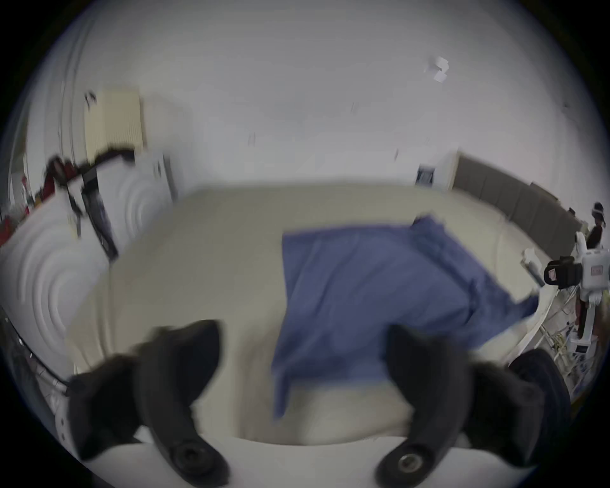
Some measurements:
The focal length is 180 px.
The real-world distance between pixel [423, 186] and pixel [298, 373] is approximately 135.4 centimetres.
By my estimate, pixel [423, 186] is 107.7 centimetres from the camera.
The actual distance between pixel [221, 165] and pixel [405, 206] is close to 109.2 centimetres.
Pixel [188, 220] sits 63.1 centimetres from the camera.
distance from pixel [225, 211] to pixel [188, 220] is roughly 16.4 centimetres
The distance between the camera and pixel [298, 373] comes out to 23.2 centimetres.
